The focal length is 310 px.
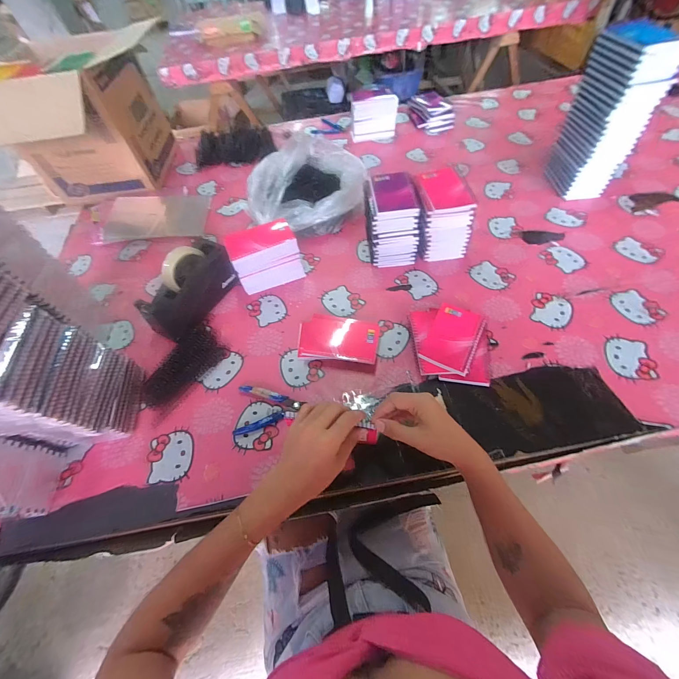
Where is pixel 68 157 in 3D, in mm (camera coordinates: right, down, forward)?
(-735, -494, 828)

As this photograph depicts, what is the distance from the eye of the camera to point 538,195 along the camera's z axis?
0.787 meters

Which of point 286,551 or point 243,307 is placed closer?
point 286,551

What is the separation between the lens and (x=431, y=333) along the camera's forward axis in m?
0.555

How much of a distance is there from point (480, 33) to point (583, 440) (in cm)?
238.7

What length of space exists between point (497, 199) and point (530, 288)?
1.031 feet

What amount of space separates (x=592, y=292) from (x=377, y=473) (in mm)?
546

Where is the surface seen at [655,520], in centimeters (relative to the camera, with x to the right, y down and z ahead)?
(123.0, 70.5, 118.7)

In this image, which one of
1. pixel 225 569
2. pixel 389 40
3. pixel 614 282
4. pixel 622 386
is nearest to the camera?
pixel 225 569

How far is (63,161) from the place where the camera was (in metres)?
0.836

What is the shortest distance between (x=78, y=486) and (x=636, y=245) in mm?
1147

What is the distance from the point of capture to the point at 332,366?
561 millimetres

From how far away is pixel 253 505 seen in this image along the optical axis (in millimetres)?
364

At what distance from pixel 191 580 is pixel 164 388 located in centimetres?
31.7

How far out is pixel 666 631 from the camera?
1031 millimetres

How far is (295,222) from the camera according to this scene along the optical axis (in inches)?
27.93

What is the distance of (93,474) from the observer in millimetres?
489

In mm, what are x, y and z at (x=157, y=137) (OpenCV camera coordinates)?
(-562, -622, 941)

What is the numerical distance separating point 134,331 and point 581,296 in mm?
913

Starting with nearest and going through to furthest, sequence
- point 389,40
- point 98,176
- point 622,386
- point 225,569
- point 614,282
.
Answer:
point 225,569
point 622,386
point 614,282
point 98,176
point 389,40

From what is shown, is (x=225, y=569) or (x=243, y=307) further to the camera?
(x=243, y=307)

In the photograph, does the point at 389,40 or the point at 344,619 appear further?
the point at 389,40

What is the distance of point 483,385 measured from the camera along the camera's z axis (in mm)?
508
